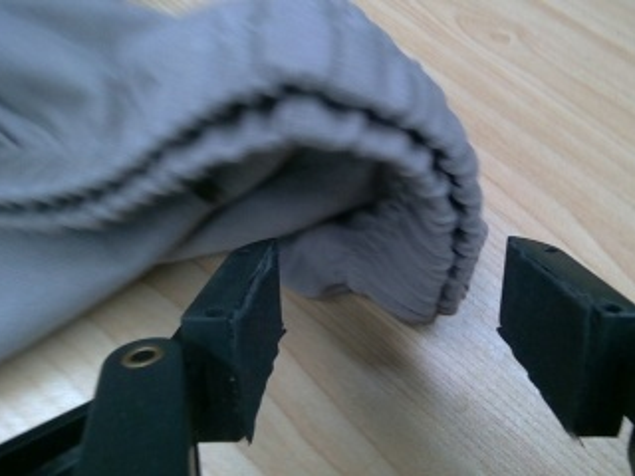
Operator: What's nearer the camera in this picture, point (620, 199) or point (610, 346)?
a. point (610, 346)
b. point (620, 199)
Robot: a. point (610, 346)
Operator: What's the distance from my viewpoint to point (592, 96)?
a. 0.186 m
b. 0.348 m
Robot: a. 0.186 m
Operator: Check whether the distance from the camera to point (157, 449) is below 0.09 m.
a. No
b. Yes
Robot: b. Yes
Operator: what is distance of point (544, 203) to the camera
a. 1.489 m
b. 0.161 m
c. 0.338 m
d. 0.709 m
Robot: b. 0.161 m
